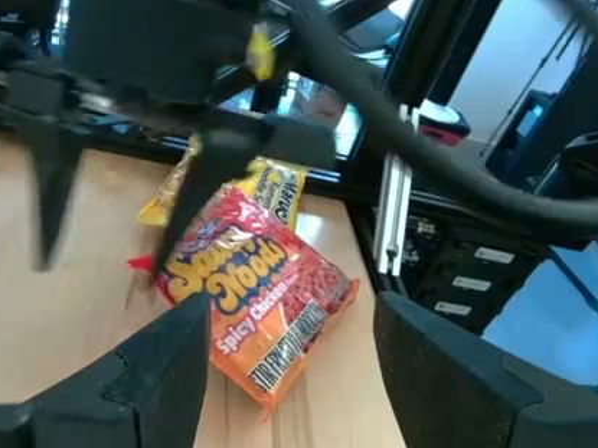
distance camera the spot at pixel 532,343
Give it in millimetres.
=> 1840 millimetres
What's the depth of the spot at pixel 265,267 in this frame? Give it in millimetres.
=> 292 millimetres
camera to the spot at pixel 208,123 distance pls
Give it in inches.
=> 8.4 inches
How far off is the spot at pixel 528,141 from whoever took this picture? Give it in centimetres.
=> 279.1 centimetres
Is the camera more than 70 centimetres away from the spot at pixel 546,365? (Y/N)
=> Y
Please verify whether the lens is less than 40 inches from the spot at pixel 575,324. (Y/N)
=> N
